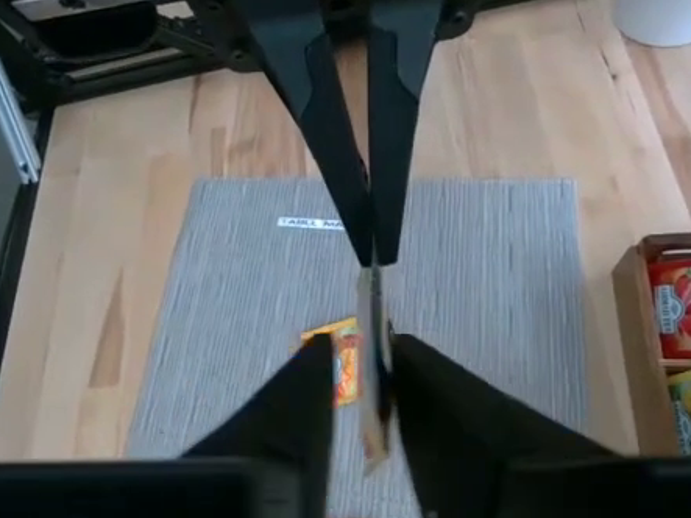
**If you measured straight from the wooden tray near column 641, row 303 to the spot at column 49, row 31 with a ruler, what would you get in cm? Return JSON.**
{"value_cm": 36.8}

**camera to the spot at column 453, row 16 distance pls
(in cm) Return JSON.**
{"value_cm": 14.3}

**Please tell me the depth of the wooden tray near column 641, row 303 as seen from the camera. (in cm) Return JSON.**
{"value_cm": 35.1}

**I need to know if the spot at column 532, row 384 is closer than 90 cm to the camera. Return JSON.**
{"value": true}

**Say how much deeper the spot at column 198, row 83 sits than the spot at column 47, row 429. (in cm) Return JSON.**
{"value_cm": 13.6}

**How far away from the viewer does the spot at column 362, row 481 sit in cm? Return JSON.**
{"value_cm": 37.3}

**What's the depth of the spot at column 49, row 31 in this frame in cm? Return JSON.**
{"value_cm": 14.3}

